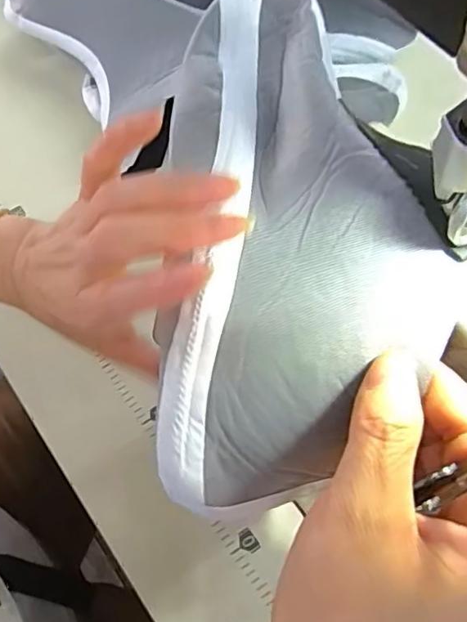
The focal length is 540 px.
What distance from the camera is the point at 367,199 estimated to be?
226 mm

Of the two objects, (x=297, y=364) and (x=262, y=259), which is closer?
(x=297, y=364)

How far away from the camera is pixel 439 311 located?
0.208 metres

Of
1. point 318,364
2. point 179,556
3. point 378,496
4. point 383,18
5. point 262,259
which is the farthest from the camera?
point 383,18

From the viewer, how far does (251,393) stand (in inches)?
8.23

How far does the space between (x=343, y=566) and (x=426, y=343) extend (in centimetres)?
8.3

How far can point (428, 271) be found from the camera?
212 mm

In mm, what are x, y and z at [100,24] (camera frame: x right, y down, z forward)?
(-102, -212, 406)

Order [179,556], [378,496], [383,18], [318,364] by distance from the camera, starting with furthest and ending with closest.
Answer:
1. [383,18]
2. [179,556]
3. [318,364]
4. [378,496]

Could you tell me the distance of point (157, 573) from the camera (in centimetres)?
32.0

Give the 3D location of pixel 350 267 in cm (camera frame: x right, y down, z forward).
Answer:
(4.2, -1.6, 21.9)

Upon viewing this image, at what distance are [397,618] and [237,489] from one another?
0.256 feet

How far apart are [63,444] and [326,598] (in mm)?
241

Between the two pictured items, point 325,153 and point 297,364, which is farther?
point 325,153

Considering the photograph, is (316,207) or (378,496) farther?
(316,207)

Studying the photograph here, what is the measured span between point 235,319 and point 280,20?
0.152 metres

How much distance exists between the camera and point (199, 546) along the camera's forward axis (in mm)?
331

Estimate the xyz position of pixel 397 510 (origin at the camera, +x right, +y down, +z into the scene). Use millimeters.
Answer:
(48, 62, 172)

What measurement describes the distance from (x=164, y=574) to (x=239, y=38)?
0.984ft

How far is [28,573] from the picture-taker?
0.359m

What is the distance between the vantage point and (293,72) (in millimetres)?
265

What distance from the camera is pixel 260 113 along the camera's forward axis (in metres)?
0.266

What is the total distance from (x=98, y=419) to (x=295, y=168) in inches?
8.55
